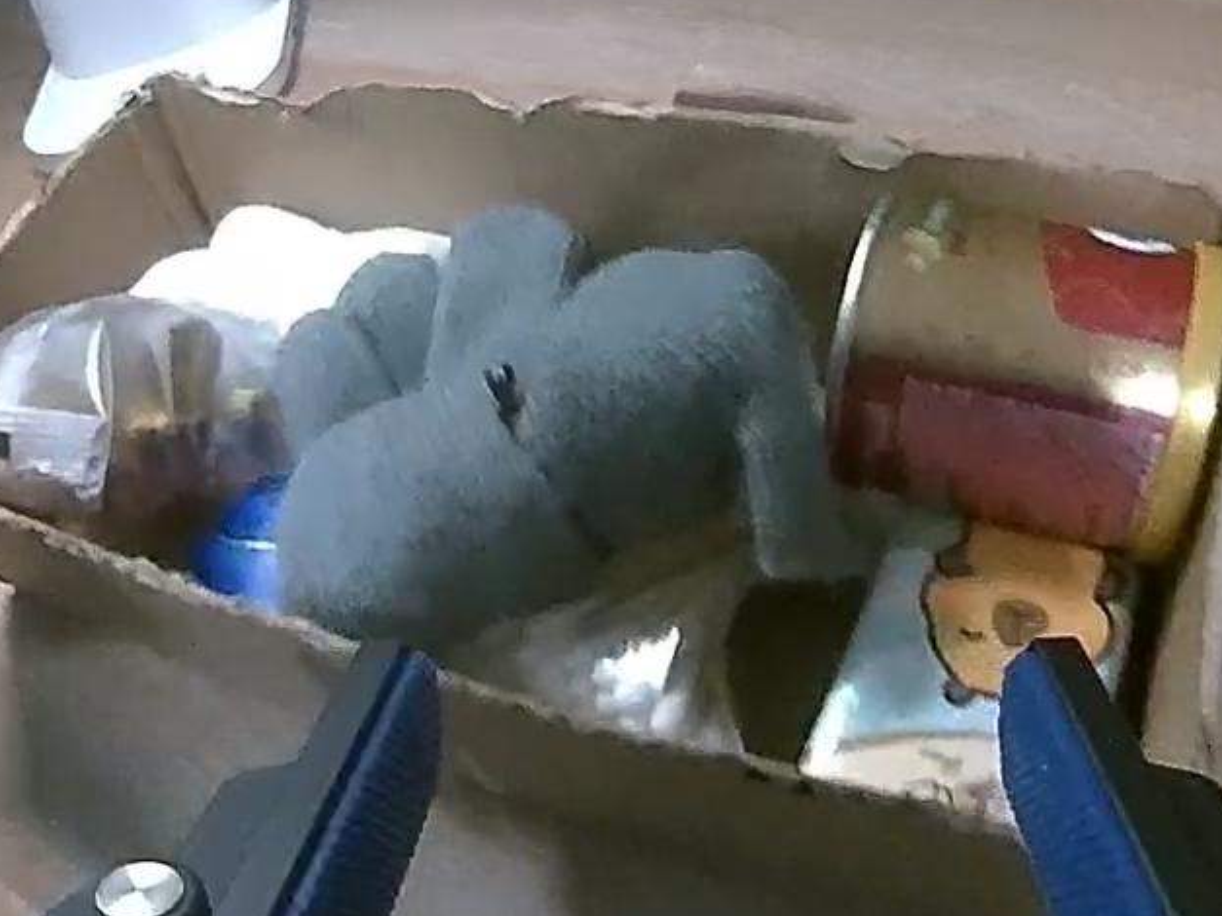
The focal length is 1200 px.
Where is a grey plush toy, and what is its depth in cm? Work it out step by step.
Pixel: (501, 418)
Edges: (295, 464), (809, 362)
Apparent size = sqrt((809 - 295)**2 + (464 - 362)**2) = 524 px
True size ~ 9.0 cm
Depth = focal length * true size / apparent size = 1200 * 9.0 / 524 = 20.6 cm
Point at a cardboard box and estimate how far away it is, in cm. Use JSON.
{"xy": [761, 182], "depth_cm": 23.6}
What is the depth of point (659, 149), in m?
0.240
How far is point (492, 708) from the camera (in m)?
0.157
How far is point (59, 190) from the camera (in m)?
0.253
